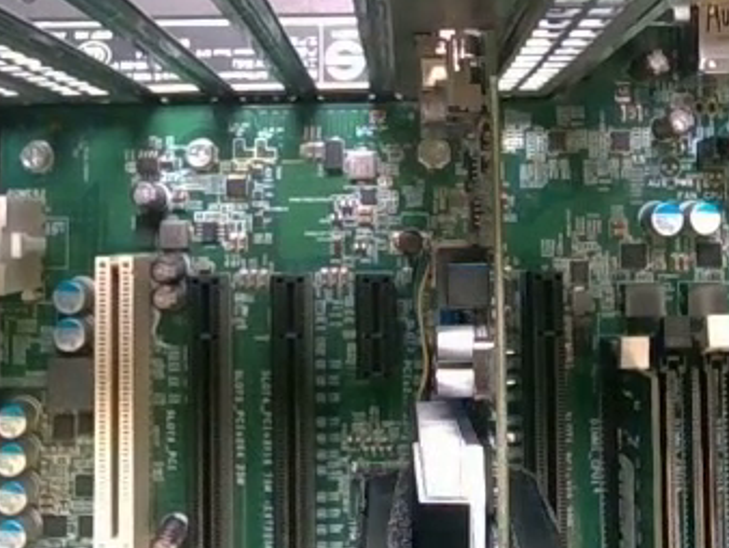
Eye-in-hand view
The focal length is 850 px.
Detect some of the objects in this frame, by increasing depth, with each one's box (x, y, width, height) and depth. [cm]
- black expansion slot: [354, 272, 49, 108], 20.6 cm
- black expansion slot: [520, 272, 47, 261], 20.8 cm

